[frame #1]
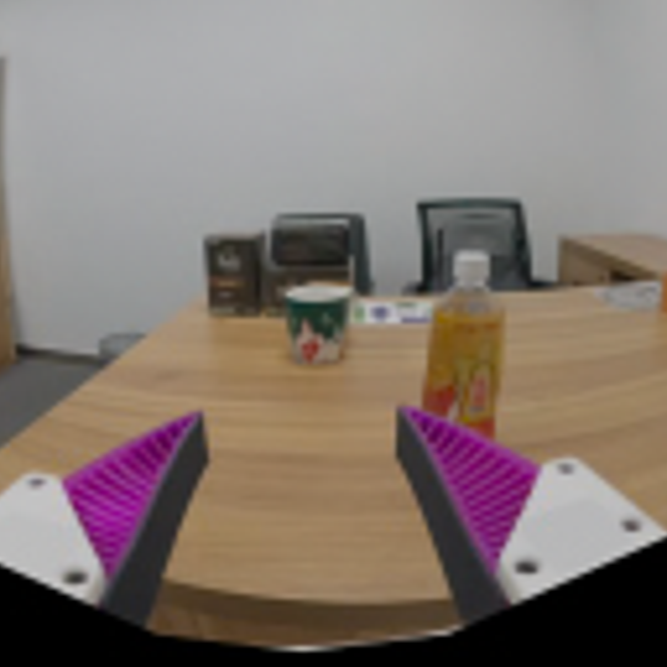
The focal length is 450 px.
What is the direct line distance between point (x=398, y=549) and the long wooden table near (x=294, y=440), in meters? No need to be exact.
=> It comes to 0.2 m.
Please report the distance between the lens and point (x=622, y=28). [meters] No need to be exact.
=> About 1.4 m from the camera.
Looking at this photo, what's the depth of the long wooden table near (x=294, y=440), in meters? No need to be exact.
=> I'd say 0.5 m.
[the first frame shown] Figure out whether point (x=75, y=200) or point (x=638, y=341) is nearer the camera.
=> Point (x=638, y=341), by the look of it.
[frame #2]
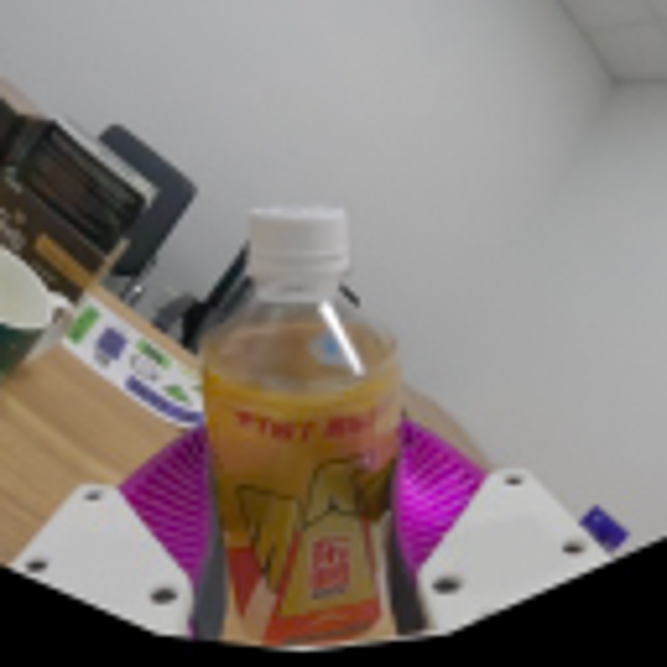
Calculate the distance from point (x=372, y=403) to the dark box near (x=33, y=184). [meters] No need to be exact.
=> Looks like 0.4 m.
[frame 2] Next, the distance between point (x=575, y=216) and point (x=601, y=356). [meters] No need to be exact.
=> About 0.7 m, straight-line.
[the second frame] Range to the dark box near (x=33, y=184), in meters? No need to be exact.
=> Close to 0.4 m.
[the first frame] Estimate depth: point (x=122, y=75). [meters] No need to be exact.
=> It's 1.7 m away.
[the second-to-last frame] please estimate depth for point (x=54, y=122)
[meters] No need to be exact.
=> 1.8 m or so.
